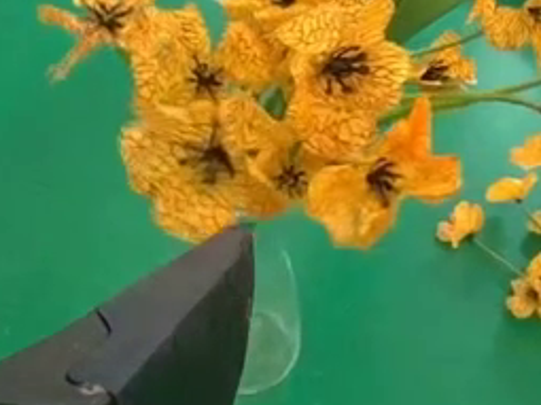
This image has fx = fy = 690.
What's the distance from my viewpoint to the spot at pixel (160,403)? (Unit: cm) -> around 7.3 cm
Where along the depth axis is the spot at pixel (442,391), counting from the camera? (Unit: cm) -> around 37.6 cm
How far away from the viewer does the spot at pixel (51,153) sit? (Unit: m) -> around 0.482 m
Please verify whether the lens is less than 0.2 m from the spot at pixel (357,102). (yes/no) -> yes
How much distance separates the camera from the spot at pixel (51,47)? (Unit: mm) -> around 556 mm
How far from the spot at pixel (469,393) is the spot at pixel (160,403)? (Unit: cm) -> around 33.6 cm
